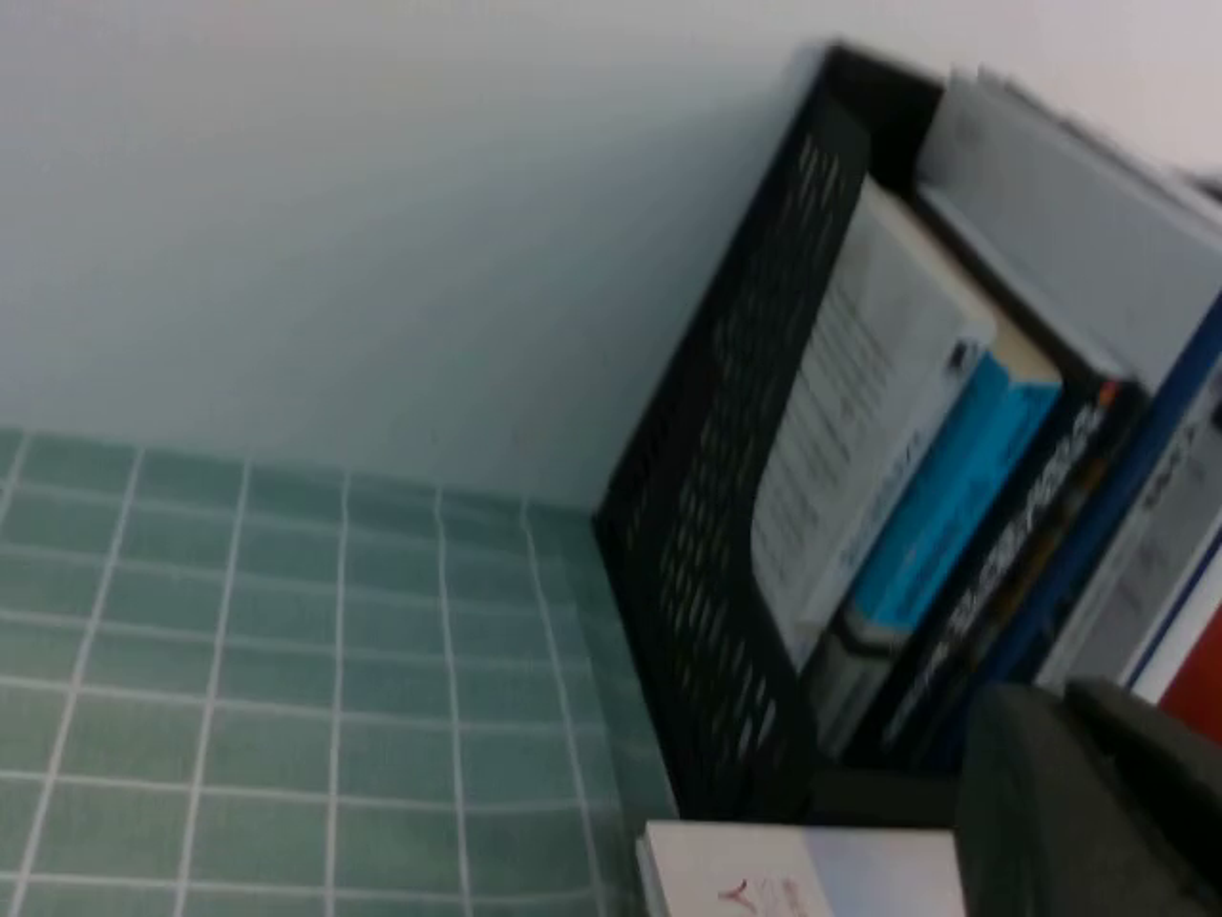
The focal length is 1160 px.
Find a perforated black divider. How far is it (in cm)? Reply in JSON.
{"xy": [718, 679], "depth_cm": 48.2}
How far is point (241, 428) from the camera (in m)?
0.572
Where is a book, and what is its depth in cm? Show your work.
Position in the image: (902, 335)
Endpoints: (790, 650), (935, 241)
Apparent size = √((935 - 790)² + (650 - 241)²) = 434 px
Real size ≈ 16.2 cm
Distance from the camera = focal length × real size / apparent size = 1160 × 16.2 / 434 = 43.3 cm
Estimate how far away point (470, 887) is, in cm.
41.9
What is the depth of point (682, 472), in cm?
55.7
